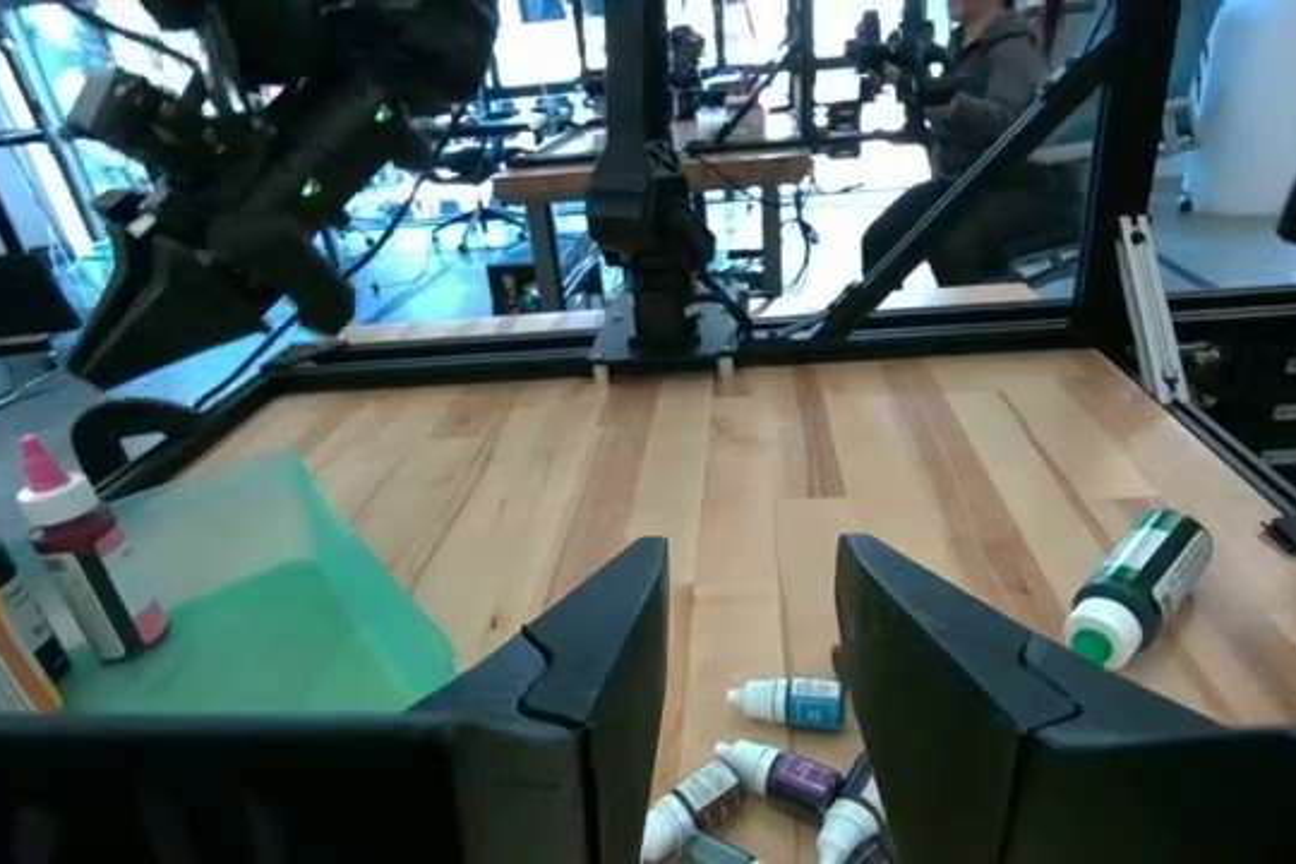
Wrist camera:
the large red food coloring bottle longest dimension (mm): 118
the large red food coloring bottle camera depth (mm): 362
